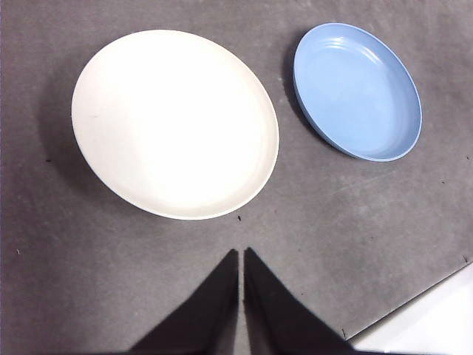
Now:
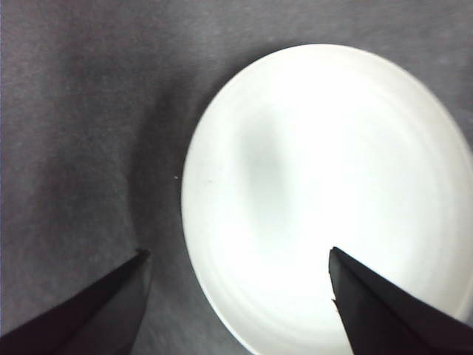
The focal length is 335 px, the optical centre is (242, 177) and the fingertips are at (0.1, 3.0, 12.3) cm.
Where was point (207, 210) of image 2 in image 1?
[95, 134]
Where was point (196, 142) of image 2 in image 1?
[80, 88]
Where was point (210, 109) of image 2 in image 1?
[88, 67]
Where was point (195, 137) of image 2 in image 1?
[79, 85]
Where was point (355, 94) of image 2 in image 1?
[193, 61]
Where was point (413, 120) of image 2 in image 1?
[237, 76]
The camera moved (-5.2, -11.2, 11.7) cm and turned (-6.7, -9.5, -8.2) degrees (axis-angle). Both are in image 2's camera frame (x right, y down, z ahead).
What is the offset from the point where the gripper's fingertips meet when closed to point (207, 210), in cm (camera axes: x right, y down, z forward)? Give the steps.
In image 1: (95, 134)
Lens distortion: small
Without the rotation = (95, 134) rotated by (6.7, 9.5, 8.2) degrees = (164, 81)
Disparity in y = 81 - 210 = -129 px
Pixels from centre = 81 - 177 = -96 px
Depth = (focal length × move down - pixels from centre × move ahead) / disparity = (335 × (-11.2) - (-96) × 11.7) / (-129) = (-3752 - (-1123.2)) / (-129) = -2628.8 / (-129) = 20.4 cm
Right of the camera = (x - centre x) × depth / focal length = (207 - 242) × 20.4 / 335 = -2.1 cm
Down from the camera = (y - centre y) × depth / focal length = (210 - 177) × 20.4 / 335 = 2.0 cm
From the fingertips = (right, down, depth) - fingertips = (-2.1, 2.0, 20.4) - (0.1, 3.0, 12.3) = (-2.2, -1.0, 8.1) cm
Would the fingertips close on that exact spot? no
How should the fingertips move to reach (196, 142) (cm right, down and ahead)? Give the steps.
In image 1: (80, 88)
Lens distortion: small
Without the rotation = (80, 88) rotated by (6.7, 9.5, 8.2) degrees = (155, 33)
Disparity in y = 33 - 142 = -109 px
Pixels from centre = 33 - 177 = -144 px
Depth = (focal length × move down - pixels from centre × move ahead) / disparity = (335 × (-11.2) - (-144) × 11.7) / (-109) = (-3752 - (-1684.8)) / (-109) = -2067.2 / (-109) = 19.0 cm
Right of the camera = (x - centre x) × depth / focal length = (196 - 242) × 19.0 / 335 = -2.6 cm
Down from the camera = (y - centre y) × depth / focal length = (142 - 177) × 19.0 / 335 = -2.0 cm
From the fingertips = (right, down, depth) - fingertips = (-2.6, -2.0, 19.0) - (0.1, 3.0, 12.3) = (-2.7, -5.0, 6.7) cm
Would the fingertips close on that exact spot? no
